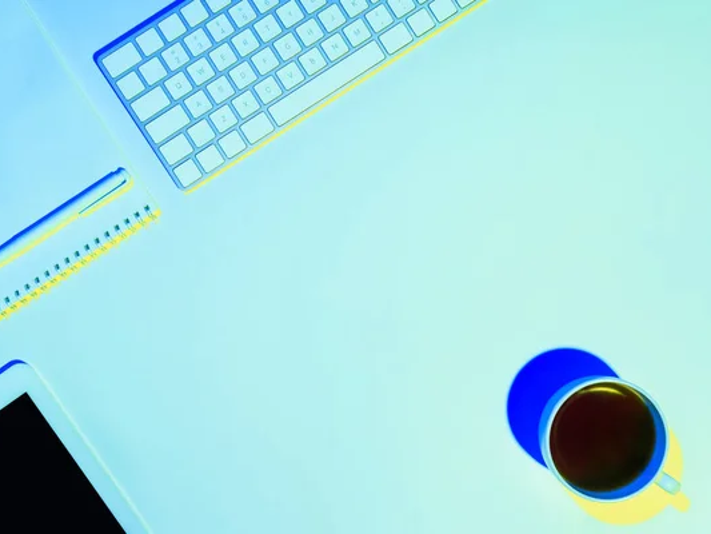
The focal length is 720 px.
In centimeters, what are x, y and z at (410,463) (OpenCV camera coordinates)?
(6, 21, 77)

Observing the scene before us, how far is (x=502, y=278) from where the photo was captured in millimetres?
773

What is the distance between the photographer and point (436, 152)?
77cm

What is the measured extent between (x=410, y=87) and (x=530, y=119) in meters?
0.13

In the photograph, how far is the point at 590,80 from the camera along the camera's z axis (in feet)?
2.58

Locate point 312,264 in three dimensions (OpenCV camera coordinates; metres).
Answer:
(-0.05, 0.00, 0.77)

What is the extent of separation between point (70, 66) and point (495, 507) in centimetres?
64

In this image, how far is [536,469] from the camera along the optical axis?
0.77 m

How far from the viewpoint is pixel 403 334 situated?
0.77 metres

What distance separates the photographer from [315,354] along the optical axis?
0.77 m

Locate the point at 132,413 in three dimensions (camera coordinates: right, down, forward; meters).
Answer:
(-0.23, 0.15, 0.75)

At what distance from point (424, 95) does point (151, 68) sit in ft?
0.94

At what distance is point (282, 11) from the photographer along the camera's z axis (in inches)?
29.0

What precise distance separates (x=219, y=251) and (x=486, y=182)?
294mm

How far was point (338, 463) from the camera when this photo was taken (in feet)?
2.52

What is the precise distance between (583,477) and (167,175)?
0.53 meters

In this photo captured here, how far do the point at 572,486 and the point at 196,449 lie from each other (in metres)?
0.38

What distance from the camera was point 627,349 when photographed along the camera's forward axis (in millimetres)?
779
